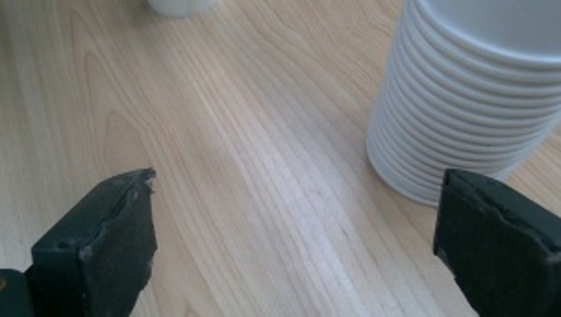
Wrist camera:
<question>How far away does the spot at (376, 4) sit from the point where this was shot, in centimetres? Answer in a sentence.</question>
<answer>The spot at (376, 4) is at a depth of 28.6 cm.</answer>
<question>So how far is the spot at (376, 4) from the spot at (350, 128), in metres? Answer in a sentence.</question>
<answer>Measured point to point, the spot at (376, 4) and the spot at (350, 128) are 0.112 m apart.</answer>
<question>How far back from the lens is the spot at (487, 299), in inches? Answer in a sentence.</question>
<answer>The z-distance from the camera to the spot at (487, 299) is 3.1 in.</answer>
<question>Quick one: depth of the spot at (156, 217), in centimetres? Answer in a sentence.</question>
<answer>The spot at (156, 217) sits 19.8 cm from the camera.</answer>
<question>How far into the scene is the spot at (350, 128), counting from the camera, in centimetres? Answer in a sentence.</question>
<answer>Seen from the camera, the spot at (350, 128) lies at a depth of 22.7 cm.</answer>
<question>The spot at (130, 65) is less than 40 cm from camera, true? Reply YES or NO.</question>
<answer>YES</answer>
